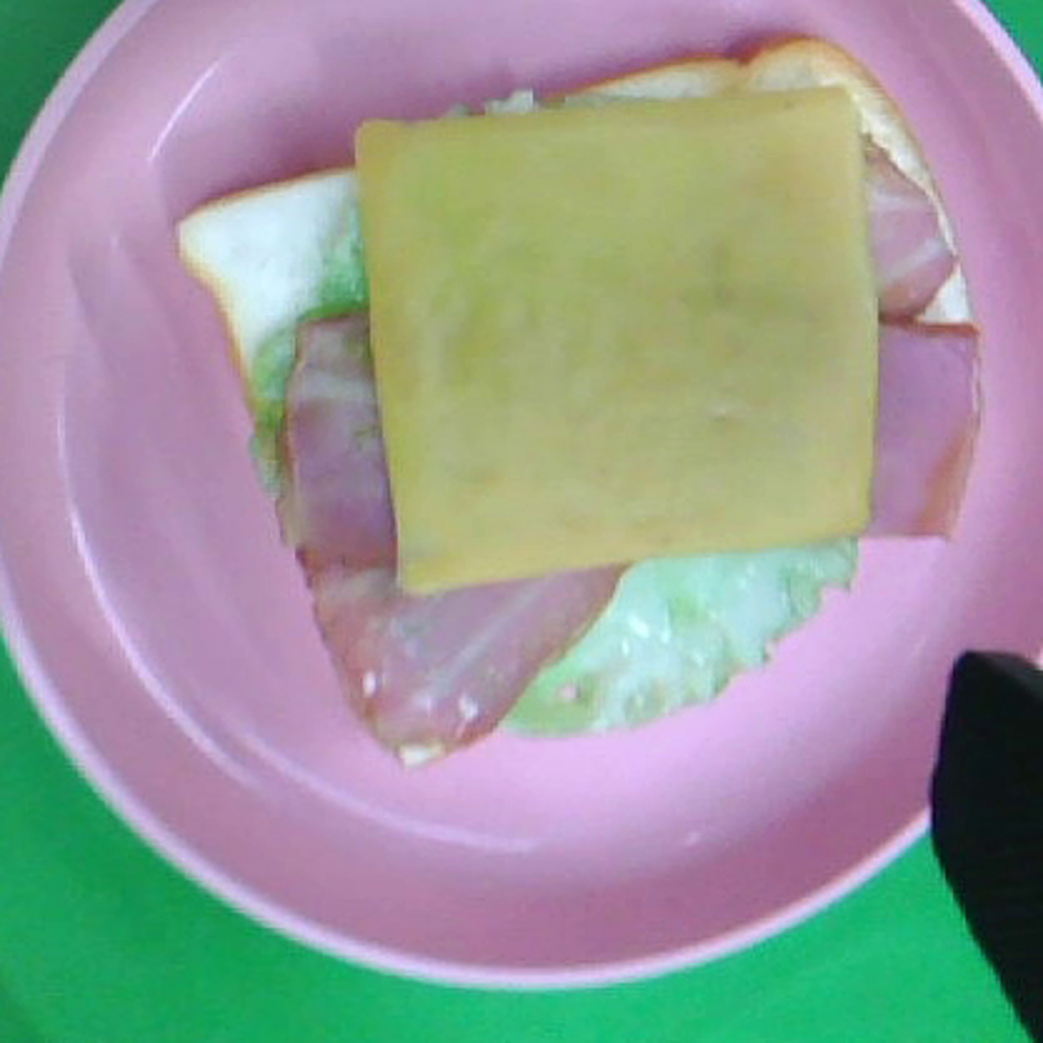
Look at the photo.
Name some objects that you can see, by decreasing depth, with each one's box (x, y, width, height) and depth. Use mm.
green lettuce leaf: [505, 540, 353, 195], 232 mm
pink ham slice: [868, 323, 112, 212], 228 mm
pink ham slice: [865, 143, 90, 177], 224 mm
pink ham slice: [308, 565, 312, 200], 222 mm
yellow cheese slice: [355, 90, 520, 503], 215 mm
pink ham slice: [280, 315, 115, 253], 214 mm
green lettuce leaf: [250, 205, 118, 288], 211 mm
white bread slice: [175, 38, 795, 337], 209 mm

